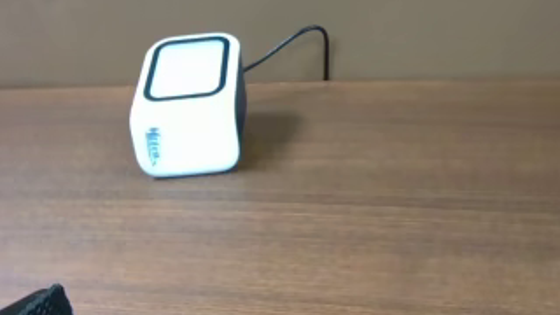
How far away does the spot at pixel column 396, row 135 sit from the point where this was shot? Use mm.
About 507 millimeters from the camera.
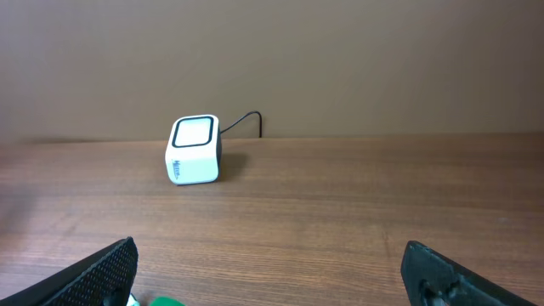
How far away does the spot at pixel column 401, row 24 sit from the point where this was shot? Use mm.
About 491 millimeters from the camera.
